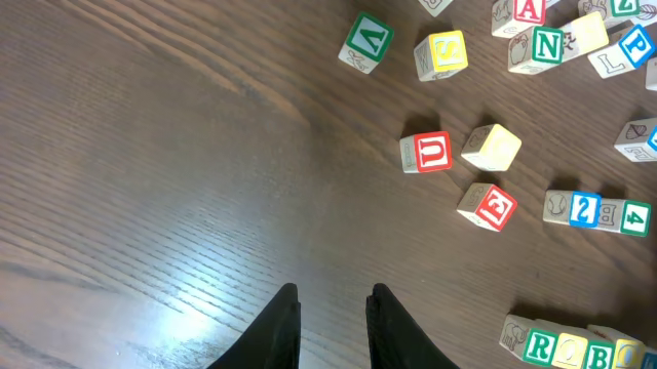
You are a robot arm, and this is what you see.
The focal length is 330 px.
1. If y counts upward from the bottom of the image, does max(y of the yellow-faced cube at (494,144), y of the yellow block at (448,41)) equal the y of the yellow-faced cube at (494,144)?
no
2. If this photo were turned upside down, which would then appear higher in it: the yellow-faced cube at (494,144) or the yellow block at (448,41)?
the yellow-faced cube
